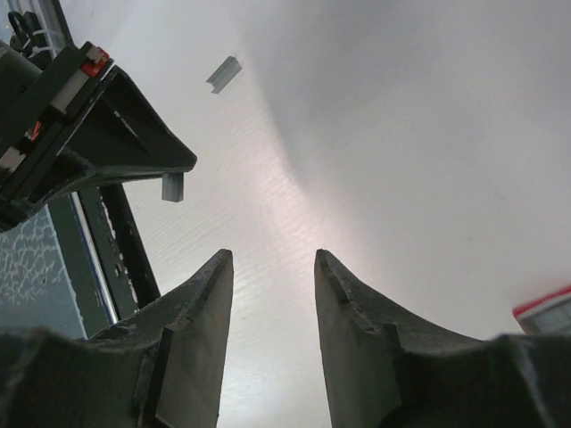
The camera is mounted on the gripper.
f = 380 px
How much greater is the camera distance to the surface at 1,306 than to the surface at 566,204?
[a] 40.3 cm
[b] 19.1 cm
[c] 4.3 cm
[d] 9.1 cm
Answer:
[a] 40.3 cm
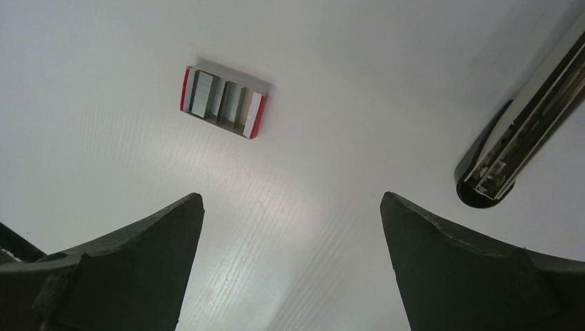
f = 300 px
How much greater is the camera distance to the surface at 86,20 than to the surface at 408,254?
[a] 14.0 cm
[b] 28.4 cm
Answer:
[a] 14.0 cm
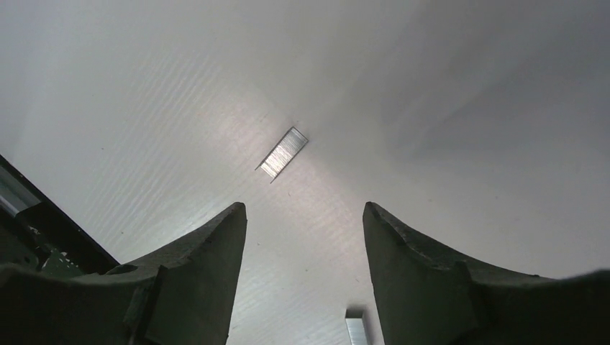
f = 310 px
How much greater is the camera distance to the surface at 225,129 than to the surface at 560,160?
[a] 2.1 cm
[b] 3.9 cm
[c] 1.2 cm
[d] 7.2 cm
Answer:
[b] 3.9 cm
